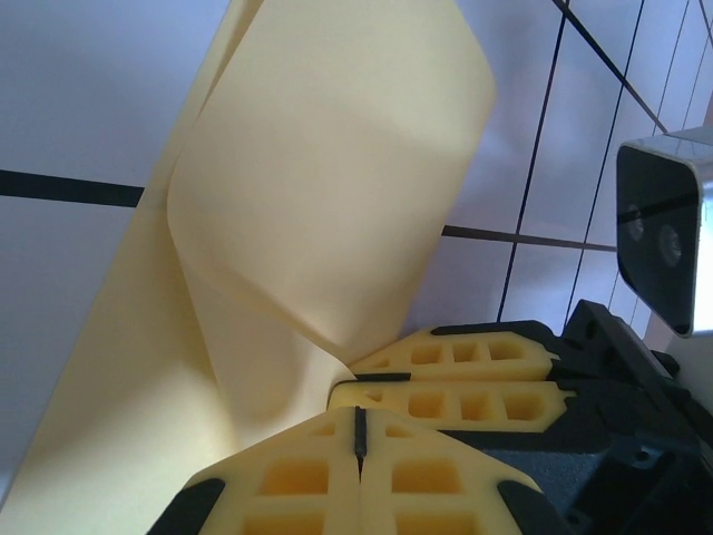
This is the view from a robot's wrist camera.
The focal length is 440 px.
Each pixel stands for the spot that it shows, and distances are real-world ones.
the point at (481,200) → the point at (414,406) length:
90mm.
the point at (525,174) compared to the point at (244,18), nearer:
The point at (244,18).
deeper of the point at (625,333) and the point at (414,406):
The point at (625,333).
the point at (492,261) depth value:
194mm.
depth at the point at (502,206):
189mm.
